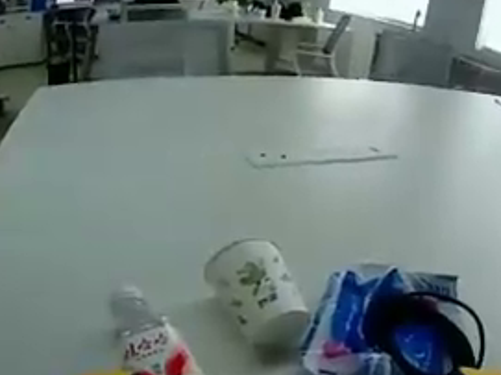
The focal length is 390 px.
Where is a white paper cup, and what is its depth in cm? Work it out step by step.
Position in the image: (250, 279)
Edge pixels: (232, 243), (283, 346)
Span in the image = sqrt((283 - 232)^2 + (346 - 243)^2) = 115 px
True span ≈ 9.5 cm
Distance from the camera = focal length * true span / span in the image = 390 * 9.5 / 115 = 32.2 cm
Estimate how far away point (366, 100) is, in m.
1.074
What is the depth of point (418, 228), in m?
0.510
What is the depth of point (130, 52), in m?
1.051
